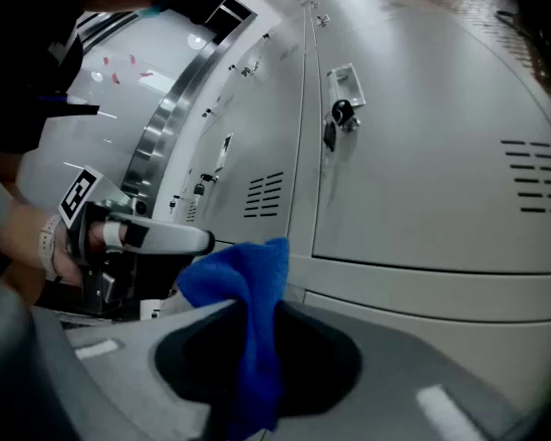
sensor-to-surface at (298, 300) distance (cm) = 13.6
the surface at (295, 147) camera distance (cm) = 19.0
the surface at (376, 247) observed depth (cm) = 10.8
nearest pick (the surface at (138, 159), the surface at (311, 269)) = surface at (311, 269)
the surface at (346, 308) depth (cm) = 10.8
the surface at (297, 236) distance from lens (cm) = 15.7
